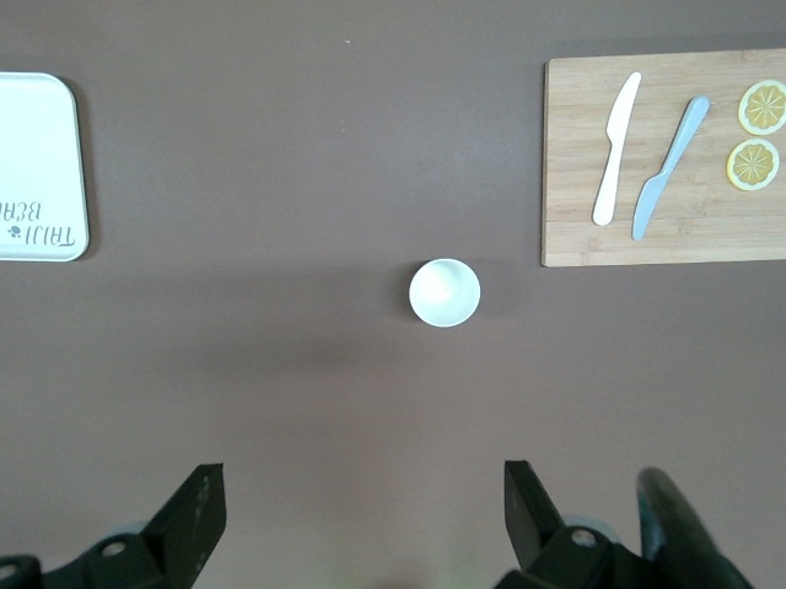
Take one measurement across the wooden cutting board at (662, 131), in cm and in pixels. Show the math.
Actual span ≈ 23.9 cm
Endpoints: (661, 54), (666, 262)
Span in the image = √((666 - 661)² + (262 - 54)²) = 208 px
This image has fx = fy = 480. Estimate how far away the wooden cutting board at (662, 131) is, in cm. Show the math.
Distance from the camera = focal length × actual span / span in the image = 480 × 23.9 / 208 = 55.2 cm
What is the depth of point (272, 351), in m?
0.62
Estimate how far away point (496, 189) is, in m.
0.58
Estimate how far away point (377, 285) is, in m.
0.60
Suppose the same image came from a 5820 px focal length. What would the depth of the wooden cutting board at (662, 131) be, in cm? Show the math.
Distance from the camera = focal length × actual span / span in the image = 5820 × 23.9 / 208 = 668.7 cm
